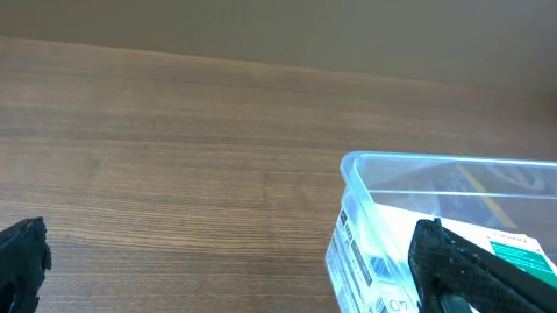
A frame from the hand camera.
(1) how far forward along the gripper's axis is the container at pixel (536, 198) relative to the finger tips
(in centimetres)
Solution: 17 centimetres.
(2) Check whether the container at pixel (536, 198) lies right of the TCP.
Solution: Yes.
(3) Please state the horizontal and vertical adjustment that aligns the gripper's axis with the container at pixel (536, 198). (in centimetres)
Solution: Right: 25 centimetres and down: 13 centimetres.
